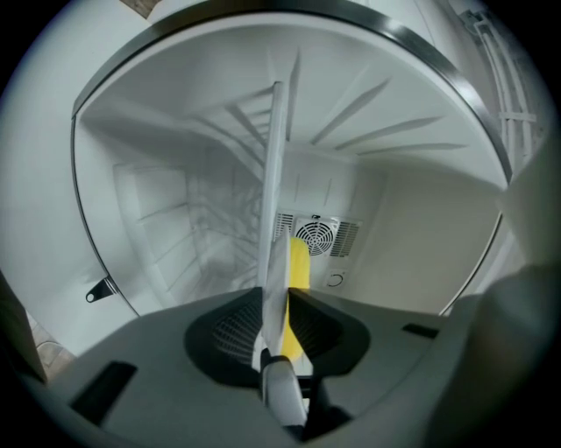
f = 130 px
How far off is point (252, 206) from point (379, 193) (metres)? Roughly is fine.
Around 0.26m, point to point.
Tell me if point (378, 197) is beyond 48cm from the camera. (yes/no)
no
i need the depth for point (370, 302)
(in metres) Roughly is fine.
About 0.22m from the camera.
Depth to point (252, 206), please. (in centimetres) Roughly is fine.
Its depth is about 25cm.
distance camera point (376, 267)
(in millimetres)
Roughly 232mm.
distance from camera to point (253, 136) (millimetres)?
Approximately 172mm.
